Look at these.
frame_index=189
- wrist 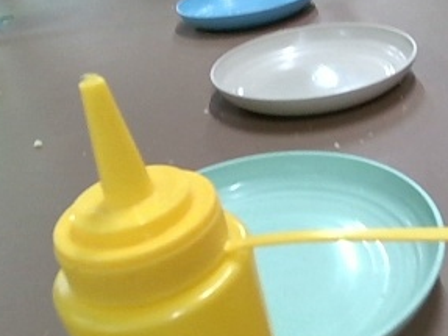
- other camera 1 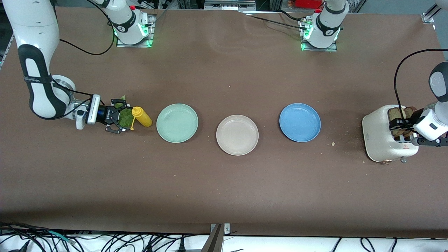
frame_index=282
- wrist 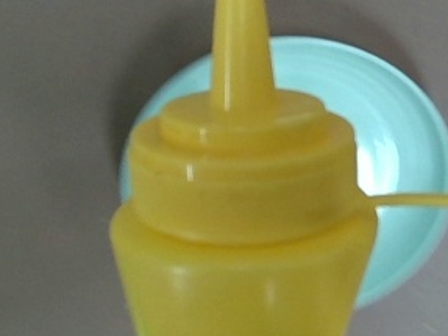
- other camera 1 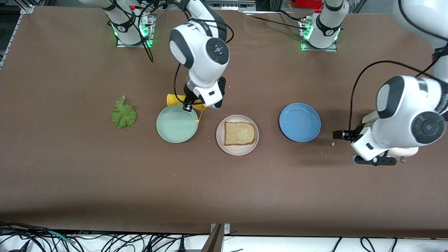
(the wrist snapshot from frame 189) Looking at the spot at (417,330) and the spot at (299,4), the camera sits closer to the spot at (417,330).
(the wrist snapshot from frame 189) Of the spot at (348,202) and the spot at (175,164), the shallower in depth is the spot at (348,202).
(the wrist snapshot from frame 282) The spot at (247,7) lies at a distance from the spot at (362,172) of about 297 mm.
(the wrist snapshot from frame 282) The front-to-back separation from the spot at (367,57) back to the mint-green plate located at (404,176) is 58 mm.
